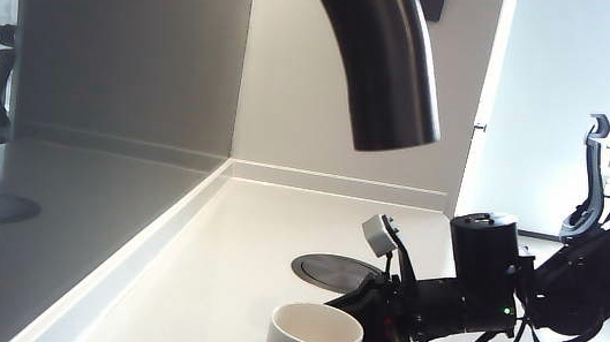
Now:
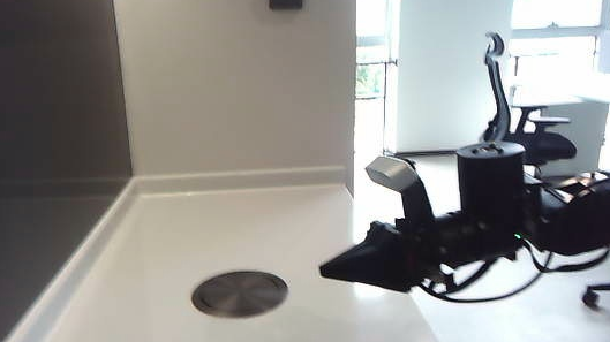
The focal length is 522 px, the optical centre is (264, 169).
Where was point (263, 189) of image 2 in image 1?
[356, 198]
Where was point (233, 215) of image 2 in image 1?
[327, 212]
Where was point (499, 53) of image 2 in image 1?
[603, 135]
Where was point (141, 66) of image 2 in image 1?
[265, 50]
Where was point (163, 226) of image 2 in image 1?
[256, 206]
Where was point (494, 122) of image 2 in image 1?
[583, 207]
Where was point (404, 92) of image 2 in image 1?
[488, 159]
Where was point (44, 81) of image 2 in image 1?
[197, 21]
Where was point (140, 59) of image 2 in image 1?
[266, 43]
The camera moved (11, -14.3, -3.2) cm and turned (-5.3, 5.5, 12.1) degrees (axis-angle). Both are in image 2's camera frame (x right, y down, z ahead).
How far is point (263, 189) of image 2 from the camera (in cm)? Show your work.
In image 1: (356, 198)
Lens distortion: small
With the camera's turn undone = (356, 198) rotated by (5.3, -5.5, -12.1) degrees = (304, 135)
Parallax in y = 135 - 189 = -54 px
Pixels from centre = 135 - 169 = -34 px
Depth = (focal length * move down - pixels from centre * move ahead) / parallax = (522 * (-14.3) - (-34) * (-3.2)) / (-54) = (-7464.6 - 108.8) / (-54) = -7573.4 / (-54) = 140.2 cm
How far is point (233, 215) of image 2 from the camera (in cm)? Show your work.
In image 1: (327, 212)
Lens distortion: small
With the camera's turn undone = (327, 212) rotated by (5.3, -5.5, -12.1) degrees = (279, 155)
Parallax in y = 155 - 215 = -60 px
Pixels from centre = 155 - 169 = -14 px
Depth = (focal length * move down - pixels from centre * move ahead) / parallax = (522 * (-14.3) - (-14) * (-3.2)) / (-60) = (-7464.6 - 44.8) / (-60) = -7509.4 / (-60) = 125.2 cm
